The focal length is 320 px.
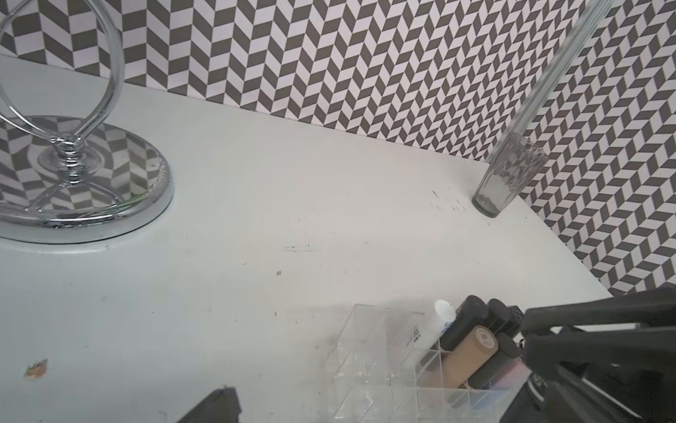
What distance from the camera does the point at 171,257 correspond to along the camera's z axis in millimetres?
314

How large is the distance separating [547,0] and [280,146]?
0.60 m

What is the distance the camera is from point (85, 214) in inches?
11.81

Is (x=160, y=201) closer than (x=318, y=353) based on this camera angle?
No

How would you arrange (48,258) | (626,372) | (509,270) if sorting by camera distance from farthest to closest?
(509,270) → (48,258) → (626,372)

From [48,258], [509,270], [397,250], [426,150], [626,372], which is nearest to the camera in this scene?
[626,372]

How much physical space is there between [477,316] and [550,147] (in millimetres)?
679

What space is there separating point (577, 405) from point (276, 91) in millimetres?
574

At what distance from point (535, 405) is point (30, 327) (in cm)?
32.5

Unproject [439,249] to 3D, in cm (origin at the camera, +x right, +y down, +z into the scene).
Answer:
(15.8, 5.4, 46.5)

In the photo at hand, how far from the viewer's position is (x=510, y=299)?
0.43 meters

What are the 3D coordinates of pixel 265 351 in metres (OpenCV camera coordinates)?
(-0.058, 0.110, 0.274)

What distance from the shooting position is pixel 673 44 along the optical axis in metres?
0.52

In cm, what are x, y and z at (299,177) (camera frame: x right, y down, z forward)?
(-5.1, -4.5, 47.7)

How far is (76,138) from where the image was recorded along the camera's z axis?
0.32 metres

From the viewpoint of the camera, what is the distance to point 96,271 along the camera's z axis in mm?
284

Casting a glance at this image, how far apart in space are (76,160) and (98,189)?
0.04m

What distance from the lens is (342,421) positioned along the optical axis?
0.823 ft

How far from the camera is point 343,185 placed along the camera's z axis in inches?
19.73

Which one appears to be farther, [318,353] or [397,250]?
[397,250]

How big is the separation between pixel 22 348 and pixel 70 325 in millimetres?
24

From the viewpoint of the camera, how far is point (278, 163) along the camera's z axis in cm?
48.7

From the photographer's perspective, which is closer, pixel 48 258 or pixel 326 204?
pixel 48 258
